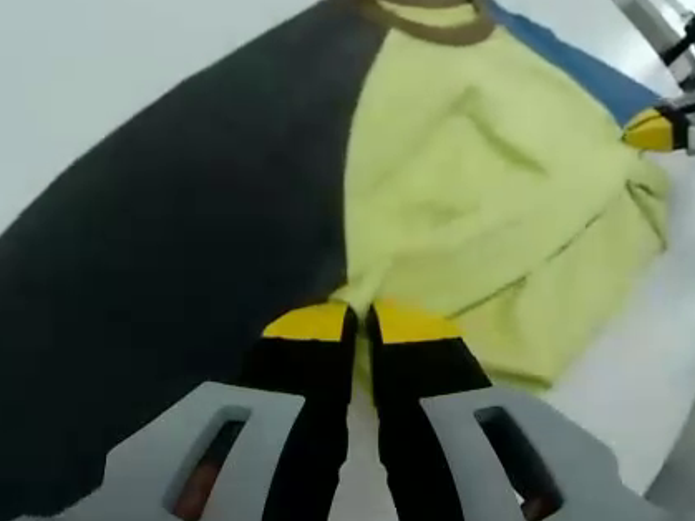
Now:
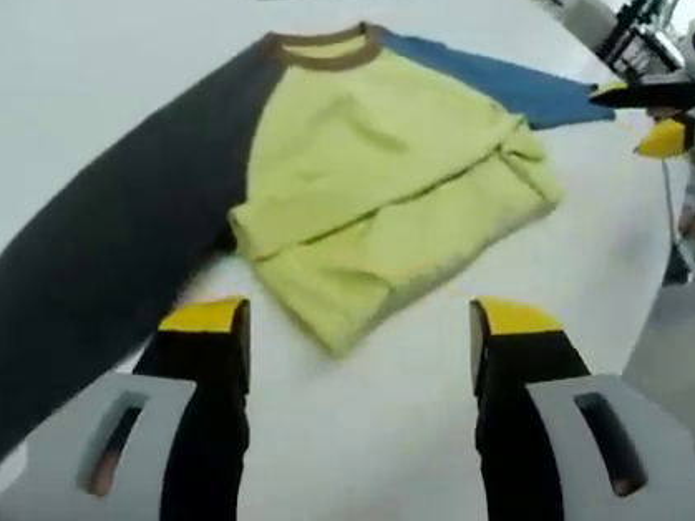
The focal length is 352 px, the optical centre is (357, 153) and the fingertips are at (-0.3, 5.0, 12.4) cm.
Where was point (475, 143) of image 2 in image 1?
[607, 167]
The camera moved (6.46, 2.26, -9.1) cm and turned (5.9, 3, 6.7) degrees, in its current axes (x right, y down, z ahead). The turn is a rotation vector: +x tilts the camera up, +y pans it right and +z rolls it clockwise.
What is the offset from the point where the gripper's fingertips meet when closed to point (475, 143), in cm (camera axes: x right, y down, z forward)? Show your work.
Match in image 1: (607, 167)
Lens distortion: too large to triangulate
Depth ≈ 31.4 cm
Right of the camera ≈ 10.9 cm
Down from the camera ≈ -0.9 cm
Offset = (right, down, depth) − fingertips = (10.9, -0.9, 31.4) − (-0.3, 5.0, 12.4) = (11.2, -5.9, 19.0) cm
If I closed now, would that point be between the fingertips? no
